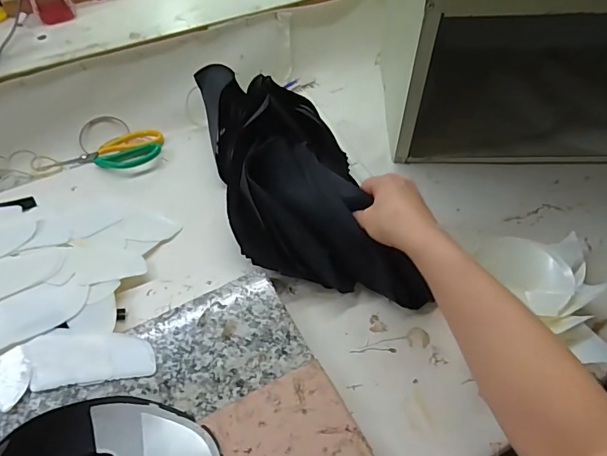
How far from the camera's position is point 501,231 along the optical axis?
22.31 inches

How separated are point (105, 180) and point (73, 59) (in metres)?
0.214

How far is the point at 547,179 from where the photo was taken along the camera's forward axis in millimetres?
612

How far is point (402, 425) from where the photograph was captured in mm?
431

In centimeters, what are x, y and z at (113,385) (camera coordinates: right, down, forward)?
(-19.5, 16.1, 43.4)

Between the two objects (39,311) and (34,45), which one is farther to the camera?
(34,45)

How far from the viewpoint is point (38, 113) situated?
2.238 feet

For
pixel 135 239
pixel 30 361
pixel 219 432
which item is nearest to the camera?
pixel 219 432

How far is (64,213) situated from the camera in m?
0.588

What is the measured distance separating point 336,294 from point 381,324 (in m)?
0.063

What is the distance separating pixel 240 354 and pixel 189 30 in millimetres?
554

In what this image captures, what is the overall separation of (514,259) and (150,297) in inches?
17.16

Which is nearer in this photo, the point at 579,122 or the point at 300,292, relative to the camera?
the point at 300,292

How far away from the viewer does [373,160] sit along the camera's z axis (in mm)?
653

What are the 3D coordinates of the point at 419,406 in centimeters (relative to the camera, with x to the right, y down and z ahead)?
(12.1, 18.5, 44.0)

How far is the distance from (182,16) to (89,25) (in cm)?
16.0

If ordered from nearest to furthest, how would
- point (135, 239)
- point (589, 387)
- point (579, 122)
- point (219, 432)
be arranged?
point (589, 387)
point (219, 432)
point (135, 239)
point (579, 122)

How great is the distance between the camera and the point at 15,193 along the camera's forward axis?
628 millimetres

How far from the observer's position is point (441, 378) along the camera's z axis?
0.454 meters

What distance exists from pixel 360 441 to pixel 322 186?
0.275 metres

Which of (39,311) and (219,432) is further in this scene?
(39,311)

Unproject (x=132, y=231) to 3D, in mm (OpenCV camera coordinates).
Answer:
(-231, 5, 572)

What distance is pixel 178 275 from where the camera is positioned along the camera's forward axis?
1.777 feet
